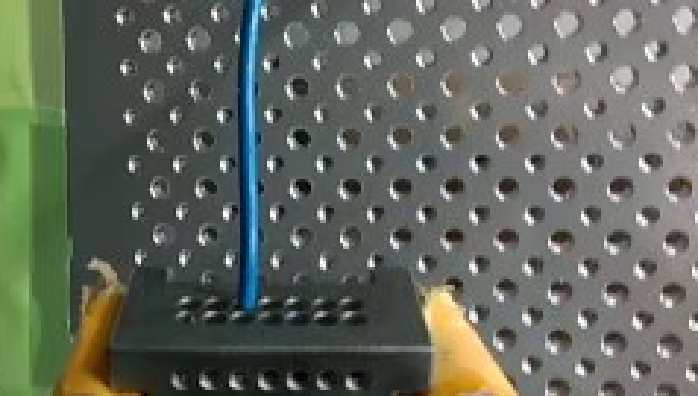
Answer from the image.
Question: Compute the depth of the connector located at column 271, row 335 in camera coordinates. In centimeters, please. Roughly is fine.
Answer: Its depth is about 11 centimetres.

Question: Compute the depth of the point at column 115, row 151 in camera coordinates. In centimeters, please. Roughly is fine.
Answer: Its depth is about 36 centimetres.

Question: Compute the depth of the point at column 535, row 283 in camera coordinates. In centimeters, please. Roughly is fine.
Answer: Its depth is about 35 centimetres.

Question: Compute the depth of the point at column 491, row 294 in camera coordinates. In centimeters, please. Roughly is fine.
Answer: Its depth is about 36 centimetres.

Question: Compute the depth of the point at column 570, row 368 in camera coordinates. In centimeters, please. Roughly is fine.
Answer: Its depth is about 36 centimetres.

Question: Compute the depth of the point at column 16, row 92 in camera coordinates. In centimeters, please. Roughly is fine.
Answer: Its depth is about 36 centimetres.

Question: Using depth, how far is the connector located at column 271, row 335 from the point at column 438, row 142, in centimeters? Roughly is fine.
Answer: About 25 centimetres, straight-line.

Question: Range to the point at column 142, row 379, in centimeters? Roughly is fine.
Answer: I'd estimate 11 centimetres.

